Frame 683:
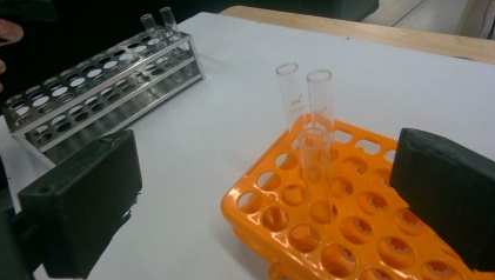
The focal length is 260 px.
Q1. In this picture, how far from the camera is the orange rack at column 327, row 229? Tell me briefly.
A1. Looks like 6.3 inches.

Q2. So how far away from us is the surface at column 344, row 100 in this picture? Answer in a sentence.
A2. I'd estimate 12.3 inches.

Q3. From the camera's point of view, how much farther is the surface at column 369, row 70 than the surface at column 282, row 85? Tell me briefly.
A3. Around 6.7 inches, I think.

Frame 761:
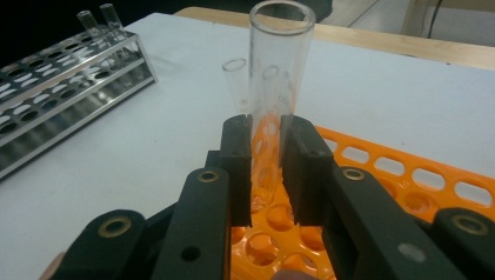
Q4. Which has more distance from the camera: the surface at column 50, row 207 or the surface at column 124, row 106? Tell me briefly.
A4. The surface at column 124, row 106, by depth.

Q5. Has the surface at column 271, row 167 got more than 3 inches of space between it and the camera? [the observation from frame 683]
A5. yes

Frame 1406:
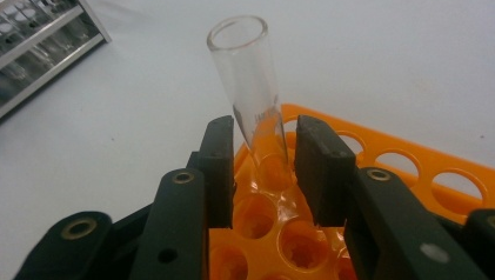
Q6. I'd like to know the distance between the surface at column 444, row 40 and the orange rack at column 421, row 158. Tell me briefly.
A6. 6.3 inches

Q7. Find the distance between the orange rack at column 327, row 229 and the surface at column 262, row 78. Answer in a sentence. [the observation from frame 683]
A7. That's roughly 10.5 inches.

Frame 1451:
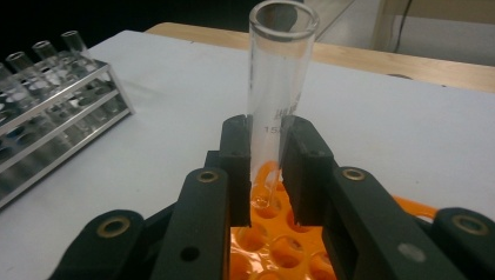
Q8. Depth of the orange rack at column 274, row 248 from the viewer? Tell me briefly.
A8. Approximately 5.9 inches.

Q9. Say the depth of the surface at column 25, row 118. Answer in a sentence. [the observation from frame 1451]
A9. I'd say 9.4 inches.

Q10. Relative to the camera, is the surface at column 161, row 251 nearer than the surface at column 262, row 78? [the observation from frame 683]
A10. yes

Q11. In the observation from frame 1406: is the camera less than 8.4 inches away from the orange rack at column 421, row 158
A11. yes

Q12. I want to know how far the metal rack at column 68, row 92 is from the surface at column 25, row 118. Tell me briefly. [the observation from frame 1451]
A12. Around 1.8 inches.

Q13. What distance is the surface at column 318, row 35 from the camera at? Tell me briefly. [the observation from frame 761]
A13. About 17.9 inches.

